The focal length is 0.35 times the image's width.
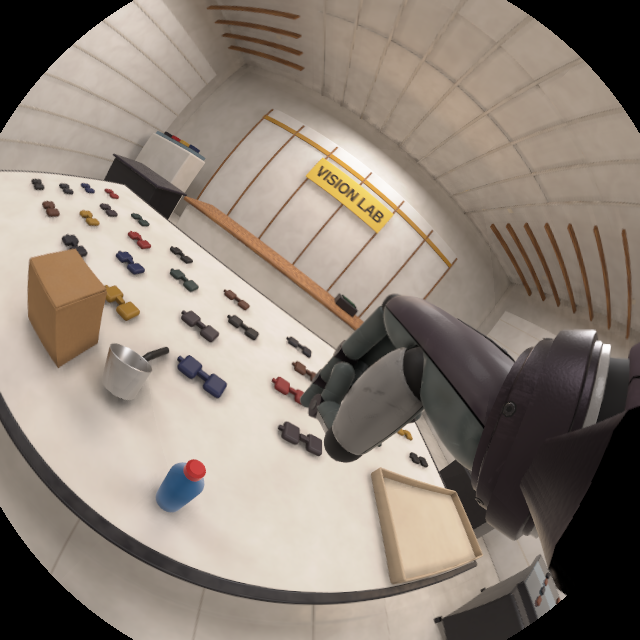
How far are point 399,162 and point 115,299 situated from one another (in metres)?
5.171

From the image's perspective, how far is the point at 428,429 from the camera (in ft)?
13.274

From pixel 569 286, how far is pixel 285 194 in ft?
18.721

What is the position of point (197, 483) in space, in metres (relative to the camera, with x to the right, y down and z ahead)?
(-0.157, 0.209, 0.201)

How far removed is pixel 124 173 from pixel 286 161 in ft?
9.763

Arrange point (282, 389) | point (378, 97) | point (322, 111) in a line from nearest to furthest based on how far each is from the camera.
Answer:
point (282, 389), point (378, 97), point (322, 111)

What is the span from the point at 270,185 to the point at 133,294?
407.6 cm

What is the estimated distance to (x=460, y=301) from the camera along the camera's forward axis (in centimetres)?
468.6

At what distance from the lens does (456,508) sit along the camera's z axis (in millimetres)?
721

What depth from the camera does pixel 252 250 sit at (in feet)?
8.649

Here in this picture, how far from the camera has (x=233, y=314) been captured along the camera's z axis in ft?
3.234

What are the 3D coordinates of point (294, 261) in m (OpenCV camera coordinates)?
(-0.494, -1.133, 4.205)

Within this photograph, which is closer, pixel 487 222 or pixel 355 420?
pixel 355 420

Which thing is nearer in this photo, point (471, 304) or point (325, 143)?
point (325, 143)

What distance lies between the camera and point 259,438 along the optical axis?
536 millimetres

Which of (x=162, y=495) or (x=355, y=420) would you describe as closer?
(x=355, y=420)

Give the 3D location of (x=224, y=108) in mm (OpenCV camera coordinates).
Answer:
(-2230, -4939, 3184)

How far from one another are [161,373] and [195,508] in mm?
343

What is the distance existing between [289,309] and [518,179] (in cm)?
404.3

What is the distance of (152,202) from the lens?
216.4cm

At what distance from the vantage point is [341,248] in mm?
4157

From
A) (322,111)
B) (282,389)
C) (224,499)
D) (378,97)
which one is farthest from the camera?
(322,111)

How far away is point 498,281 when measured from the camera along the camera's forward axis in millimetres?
4504
